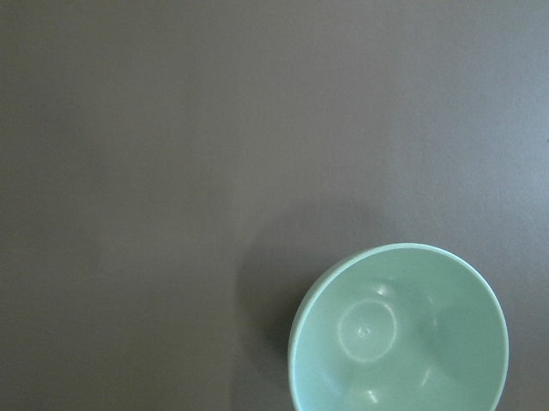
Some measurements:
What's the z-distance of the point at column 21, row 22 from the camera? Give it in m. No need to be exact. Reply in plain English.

The point at column 21, row 22 lies at roughly 0.23 m from the camera.

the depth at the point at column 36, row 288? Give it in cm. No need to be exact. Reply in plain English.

The distance between the lens and the point at column 36, row 288 is 24 cm.

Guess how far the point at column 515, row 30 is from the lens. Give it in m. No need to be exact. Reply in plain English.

The point at column 515, row 30 sits 0.29 m from the camera.

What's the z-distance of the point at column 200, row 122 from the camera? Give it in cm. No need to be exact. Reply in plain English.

From the lens, the point at column 200, row 122 is about 25 cm away.

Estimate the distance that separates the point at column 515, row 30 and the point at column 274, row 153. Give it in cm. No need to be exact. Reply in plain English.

The vector from the point at column 515, row 30 to the point at column 274, row 153 has a length of 20 cm.

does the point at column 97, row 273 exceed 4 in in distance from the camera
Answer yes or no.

yes

